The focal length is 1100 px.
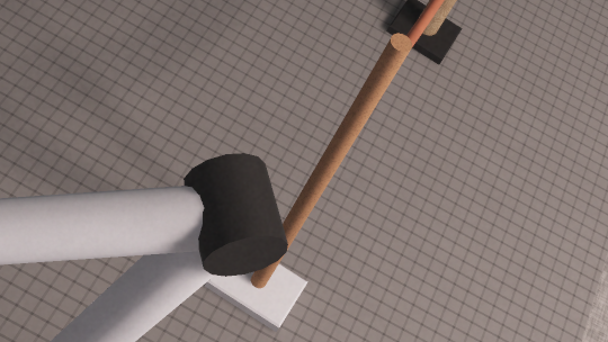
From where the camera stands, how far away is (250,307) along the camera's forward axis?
3.682ft

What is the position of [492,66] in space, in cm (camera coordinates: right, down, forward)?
(24.6, -13.6, 142.7)

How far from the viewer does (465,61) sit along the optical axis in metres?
1.418

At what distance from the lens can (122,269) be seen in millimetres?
1118

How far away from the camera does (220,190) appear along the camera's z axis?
2.224 feet

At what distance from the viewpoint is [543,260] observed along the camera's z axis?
50.62 inches

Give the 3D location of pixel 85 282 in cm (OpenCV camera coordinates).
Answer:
(-21.9, 11.2, 109.8)

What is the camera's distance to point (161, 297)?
736 millimetres

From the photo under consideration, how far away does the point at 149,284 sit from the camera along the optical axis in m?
0.734

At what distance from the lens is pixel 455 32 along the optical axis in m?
1.419

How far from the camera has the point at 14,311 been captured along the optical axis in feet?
3.480

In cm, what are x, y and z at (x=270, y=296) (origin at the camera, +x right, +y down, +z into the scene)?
(-3.4, 13.0, 113.5)
